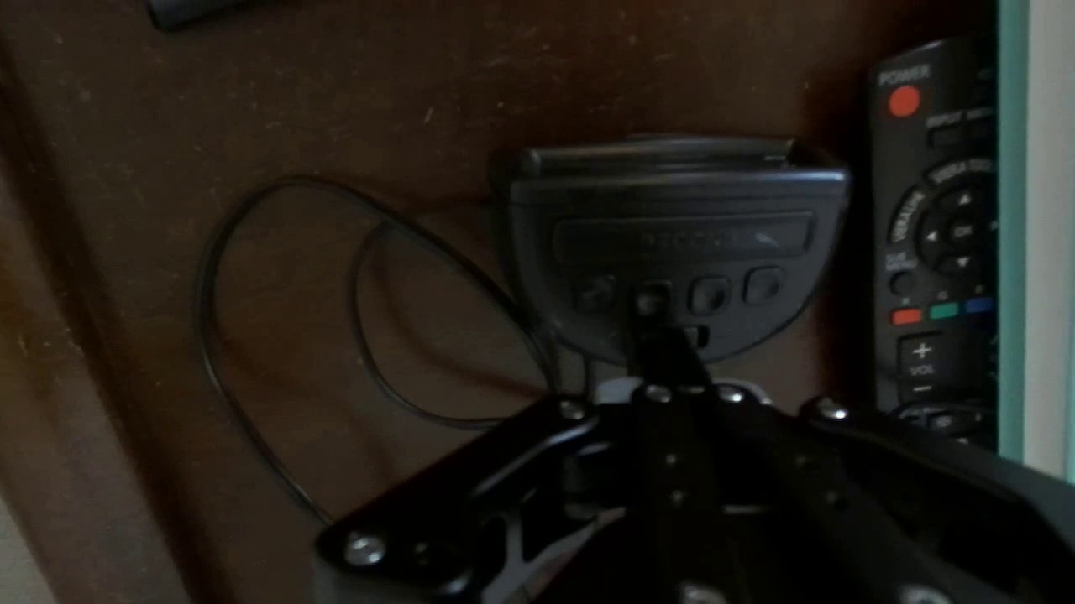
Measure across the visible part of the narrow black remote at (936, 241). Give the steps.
True size ≈ 3.4 cm
Opposite edges: (874, 242), (996, 241)
Size in pixels = sqrt((996 - 874)^2 + (242 - 241)^2) = 122 px
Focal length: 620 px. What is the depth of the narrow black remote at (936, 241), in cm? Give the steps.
Depth = focal length * true size / size in pixels = 620 * 3.4 / 122 = 17.3 cm
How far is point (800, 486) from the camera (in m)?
0.091
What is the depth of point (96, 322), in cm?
21.1
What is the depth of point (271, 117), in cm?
19.3
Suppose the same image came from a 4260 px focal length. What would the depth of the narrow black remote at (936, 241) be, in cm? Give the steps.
Depth = focal length * true size / size in pixels = 4260 * 3.4 / 122 = 118.7 cm
